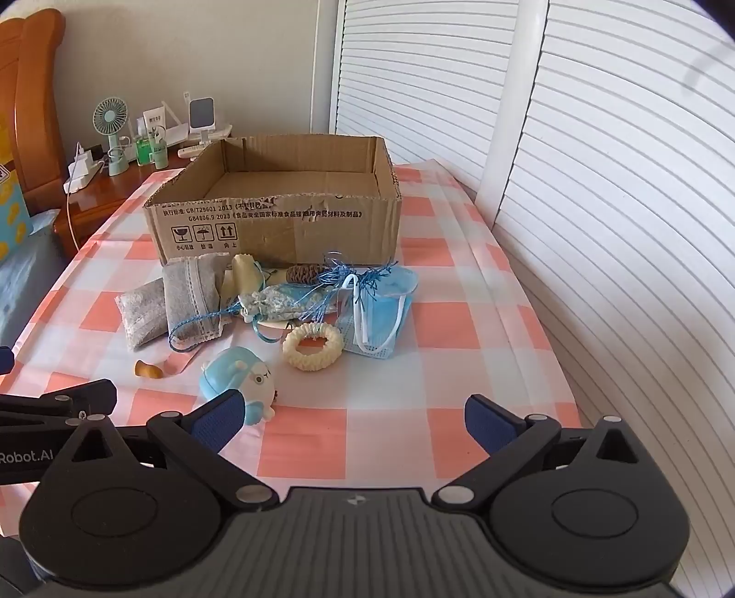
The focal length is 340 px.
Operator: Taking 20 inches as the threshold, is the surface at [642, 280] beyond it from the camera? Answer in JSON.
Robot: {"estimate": false}
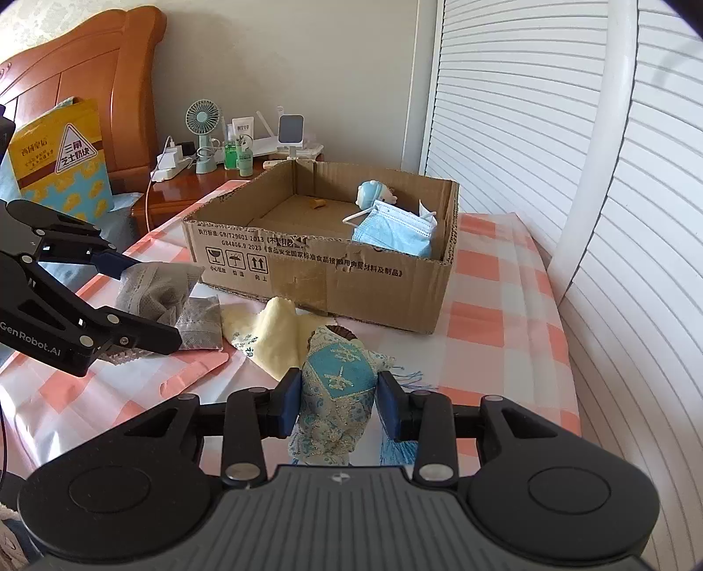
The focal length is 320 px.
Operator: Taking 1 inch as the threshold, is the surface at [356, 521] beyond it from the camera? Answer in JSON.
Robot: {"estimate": true}
